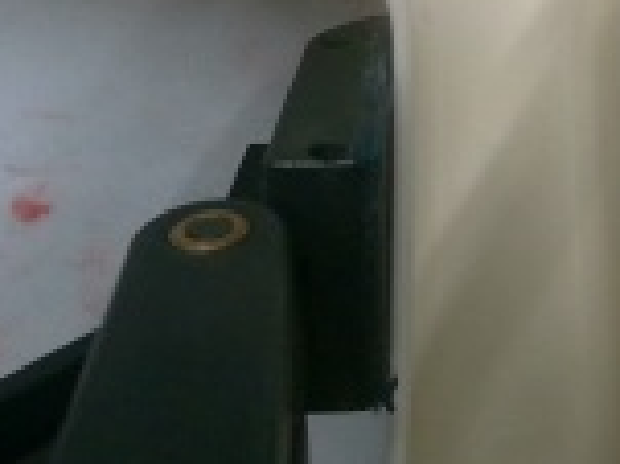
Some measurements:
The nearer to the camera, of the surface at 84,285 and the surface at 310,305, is the surface at 310,305.
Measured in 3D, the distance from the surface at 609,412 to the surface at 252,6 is 6.6 centimetres.
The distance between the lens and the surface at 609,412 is 9.6 centimetres.
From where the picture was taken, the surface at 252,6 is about 11.4 centimetres away.
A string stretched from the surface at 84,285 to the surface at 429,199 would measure 4.6 centimetres.
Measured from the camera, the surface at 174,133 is 11.6 centimetres away.
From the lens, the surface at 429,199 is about 9.8 centimetres away.
